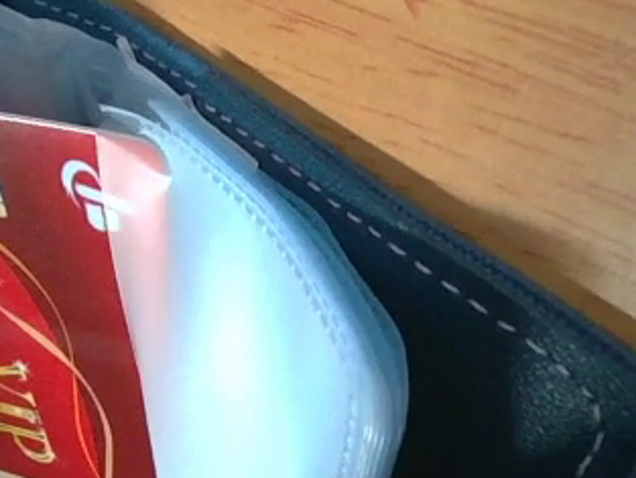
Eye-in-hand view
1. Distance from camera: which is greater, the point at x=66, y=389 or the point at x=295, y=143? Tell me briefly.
That's the point at x=66, y=389.
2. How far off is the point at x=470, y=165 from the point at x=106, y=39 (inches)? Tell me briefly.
~2.3 inches
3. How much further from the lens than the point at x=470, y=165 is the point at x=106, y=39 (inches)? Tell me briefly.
It's 1.5 inches deeper.
